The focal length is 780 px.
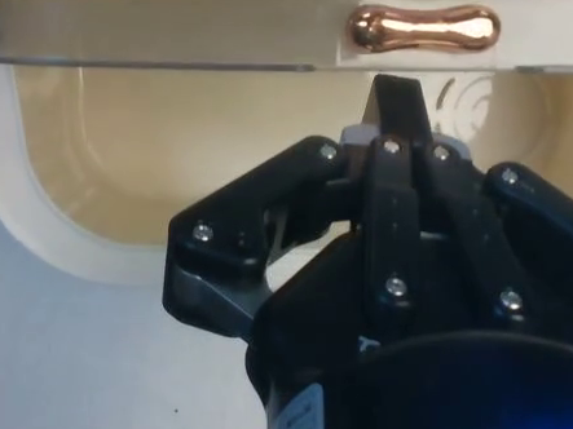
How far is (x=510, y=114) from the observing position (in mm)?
505

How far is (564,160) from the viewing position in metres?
0.485

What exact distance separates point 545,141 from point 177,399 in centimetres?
29.7

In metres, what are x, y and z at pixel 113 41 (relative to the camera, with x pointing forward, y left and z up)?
(0.234, 0.051, 0.051)

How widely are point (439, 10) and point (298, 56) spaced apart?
0.043 metres

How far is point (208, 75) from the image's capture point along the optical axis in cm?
50.7

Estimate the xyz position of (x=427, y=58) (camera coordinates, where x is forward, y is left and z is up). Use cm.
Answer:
(23.6, -4.2, 4.6)

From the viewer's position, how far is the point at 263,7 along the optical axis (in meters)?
0.232

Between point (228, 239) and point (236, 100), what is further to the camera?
point (236, 100)

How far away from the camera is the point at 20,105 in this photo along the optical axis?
36.3 centimetres

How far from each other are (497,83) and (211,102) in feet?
0.595

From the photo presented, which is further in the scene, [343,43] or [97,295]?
[97,295]

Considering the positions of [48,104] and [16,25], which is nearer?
[16,25]

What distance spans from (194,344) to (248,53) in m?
0.330

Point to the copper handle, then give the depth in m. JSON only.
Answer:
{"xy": [423, 27], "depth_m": 0.231}

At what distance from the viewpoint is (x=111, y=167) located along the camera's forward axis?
0.508 metres

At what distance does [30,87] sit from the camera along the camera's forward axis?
1.233ft

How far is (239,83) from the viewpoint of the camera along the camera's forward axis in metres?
0.508
